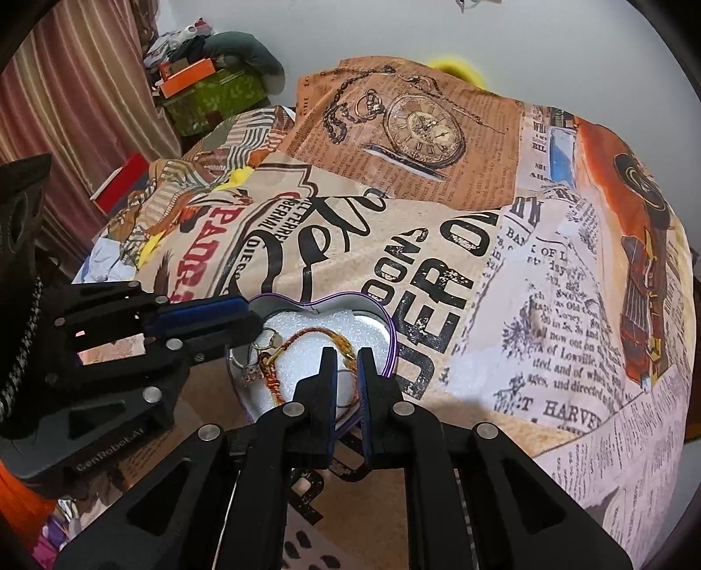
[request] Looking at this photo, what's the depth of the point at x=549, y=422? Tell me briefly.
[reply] Measured from the camera, the point at x=549, y=422 is 10.5 centimeters away.
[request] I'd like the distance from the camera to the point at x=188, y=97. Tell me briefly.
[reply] From the viewpoint of this photo, the point at x=188, y=97 is 95.4 centimeters away.
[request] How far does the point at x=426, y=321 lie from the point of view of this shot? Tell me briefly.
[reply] The point at x=426, y=321 is at a depth of 17.0 centimeters.
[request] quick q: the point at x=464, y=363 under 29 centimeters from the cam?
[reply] Yes
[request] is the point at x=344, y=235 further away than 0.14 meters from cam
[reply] Yes
